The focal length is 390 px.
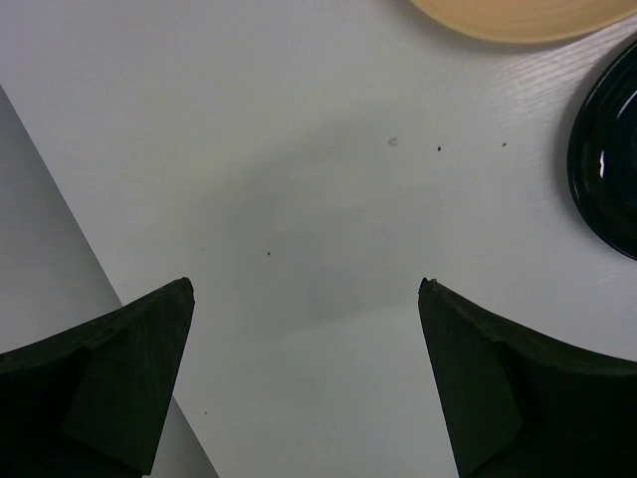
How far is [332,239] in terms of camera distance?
311mm

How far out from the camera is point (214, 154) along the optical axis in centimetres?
31.9

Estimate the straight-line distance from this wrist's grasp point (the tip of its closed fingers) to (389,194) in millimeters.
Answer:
158

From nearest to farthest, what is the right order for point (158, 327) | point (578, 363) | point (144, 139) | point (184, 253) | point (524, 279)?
1. point (578, 363)
2. point (158, 327)
3. point (524, 279)
4. point (144, 139)
5. point (184, 253)

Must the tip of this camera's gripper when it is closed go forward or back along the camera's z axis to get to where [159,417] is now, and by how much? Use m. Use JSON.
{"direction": "back", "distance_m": 0.031}

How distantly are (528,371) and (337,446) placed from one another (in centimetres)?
35.2

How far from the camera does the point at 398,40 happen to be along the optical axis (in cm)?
25.5

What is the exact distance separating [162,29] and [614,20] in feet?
0.978

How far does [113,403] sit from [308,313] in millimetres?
250

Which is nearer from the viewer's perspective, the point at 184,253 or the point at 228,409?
the point at 184,253

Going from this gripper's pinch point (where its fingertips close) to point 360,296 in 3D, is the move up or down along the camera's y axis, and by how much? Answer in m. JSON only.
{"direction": "down", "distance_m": 0.028}

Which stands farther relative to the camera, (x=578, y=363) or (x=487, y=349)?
(x=487, y=349)

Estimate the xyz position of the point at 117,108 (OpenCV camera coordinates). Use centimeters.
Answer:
(-17.6, -11.3, 33.3)

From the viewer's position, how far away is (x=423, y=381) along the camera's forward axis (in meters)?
0.326

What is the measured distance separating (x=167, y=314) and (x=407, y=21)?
232 millimetres

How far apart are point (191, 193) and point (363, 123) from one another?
160 mm

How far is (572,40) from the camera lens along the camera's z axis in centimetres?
22.7

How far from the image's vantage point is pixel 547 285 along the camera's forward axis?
0.897ft

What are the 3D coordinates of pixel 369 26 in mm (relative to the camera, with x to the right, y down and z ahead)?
(32, -141, 257)

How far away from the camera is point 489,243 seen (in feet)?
0.908

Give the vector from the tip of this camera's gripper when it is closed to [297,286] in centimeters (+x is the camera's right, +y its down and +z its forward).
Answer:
(-1.5, 2.1, 18.5)

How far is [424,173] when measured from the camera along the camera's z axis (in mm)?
275

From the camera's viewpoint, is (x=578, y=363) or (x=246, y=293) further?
(x=246, y=293)

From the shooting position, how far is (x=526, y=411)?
0.236 feet

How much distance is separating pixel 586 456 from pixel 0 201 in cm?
49.6

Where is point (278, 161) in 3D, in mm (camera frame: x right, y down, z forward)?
(-34, -61, 305)

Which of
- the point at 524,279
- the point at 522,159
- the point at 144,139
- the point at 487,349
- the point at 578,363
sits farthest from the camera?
the point at 144,139
